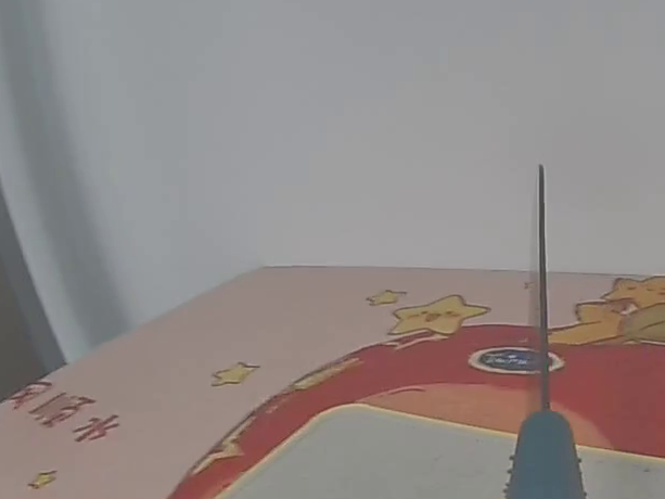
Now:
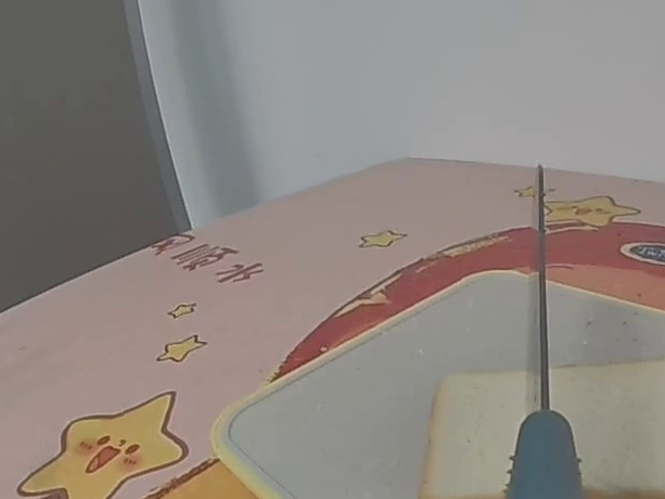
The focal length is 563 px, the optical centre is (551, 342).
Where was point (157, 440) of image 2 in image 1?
out of view
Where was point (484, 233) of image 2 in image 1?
[335, 357]
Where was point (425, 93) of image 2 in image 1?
[272, 200]
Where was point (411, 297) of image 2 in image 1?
[264, 446]
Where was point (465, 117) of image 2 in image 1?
[314, 222]
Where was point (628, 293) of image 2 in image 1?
[476, 414]
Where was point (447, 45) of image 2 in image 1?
[287, 150]
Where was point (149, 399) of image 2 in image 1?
out of view
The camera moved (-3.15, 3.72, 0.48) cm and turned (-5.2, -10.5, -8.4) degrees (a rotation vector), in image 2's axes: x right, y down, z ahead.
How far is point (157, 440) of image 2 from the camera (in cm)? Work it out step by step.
Match in image 1: out of view, so can't triangulate
Depth by eye ≈ 22.0 cm
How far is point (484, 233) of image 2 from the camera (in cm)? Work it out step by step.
Match in image 1: (335, 357)
Lens distortion: too large to triangulate
Depth by eye ≈ 42.2 cm
